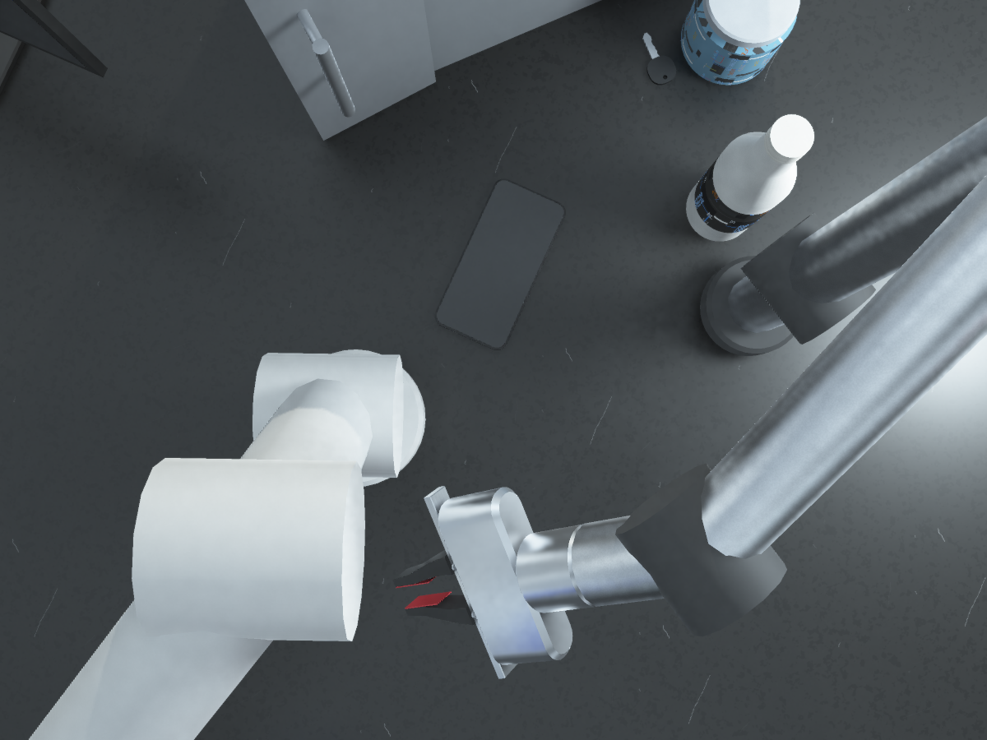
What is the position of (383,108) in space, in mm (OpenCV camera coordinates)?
(-99, -236, 955)

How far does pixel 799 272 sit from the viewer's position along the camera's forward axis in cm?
72.8

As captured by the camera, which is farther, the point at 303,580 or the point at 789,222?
the point at 789,222

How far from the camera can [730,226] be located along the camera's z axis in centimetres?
88.8

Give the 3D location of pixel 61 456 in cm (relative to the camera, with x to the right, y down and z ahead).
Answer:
(-38.3, 7.7, 94.0)

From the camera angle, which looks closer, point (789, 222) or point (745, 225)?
point (745, 225)

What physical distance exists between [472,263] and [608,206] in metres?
0.133

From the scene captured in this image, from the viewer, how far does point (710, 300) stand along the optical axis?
0.916 m

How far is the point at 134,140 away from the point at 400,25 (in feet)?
0.991

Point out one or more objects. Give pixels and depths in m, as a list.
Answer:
- key (659, 64): 0.960 m

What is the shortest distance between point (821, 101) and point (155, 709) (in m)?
0.760

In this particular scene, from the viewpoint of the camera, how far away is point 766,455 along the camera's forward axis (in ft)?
1.761

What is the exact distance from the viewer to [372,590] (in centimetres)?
93.3

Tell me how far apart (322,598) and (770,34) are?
609 millimetres

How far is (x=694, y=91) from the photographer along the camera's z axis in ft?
3.157

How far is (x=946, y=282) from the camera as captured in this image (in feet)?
1.557

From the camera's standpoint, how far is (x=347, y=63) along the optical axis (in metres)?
0.819
